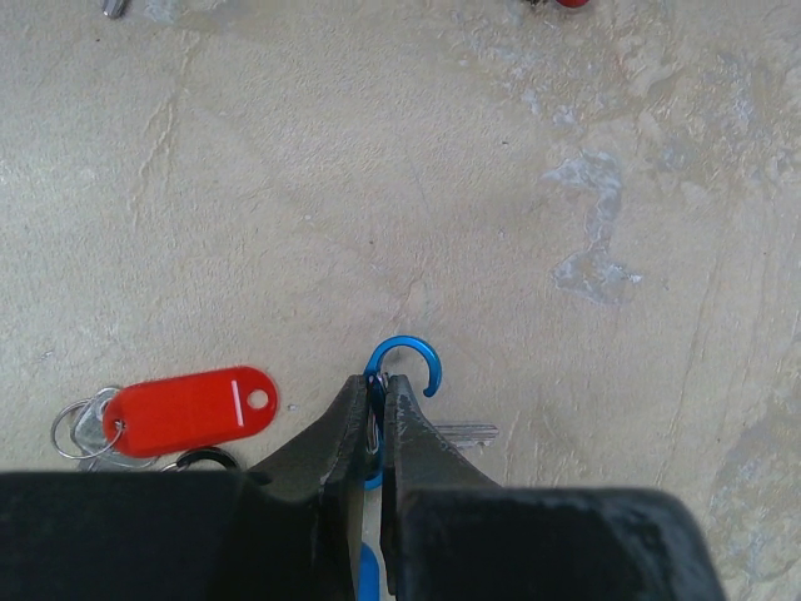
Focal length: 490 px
**Question:** If the red tag at pixel x=198, y=410 slid steadily rightward across the picture while the blue carabiner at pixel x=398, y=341 stayed put, would their side-to-side gap shrink at first?
**Answer:** yes

**Question:** Suppose a half-photo thumbnail must include the red tag at pixel x=198, y=410. Which half, left or right, should it show?
**Answer:** left

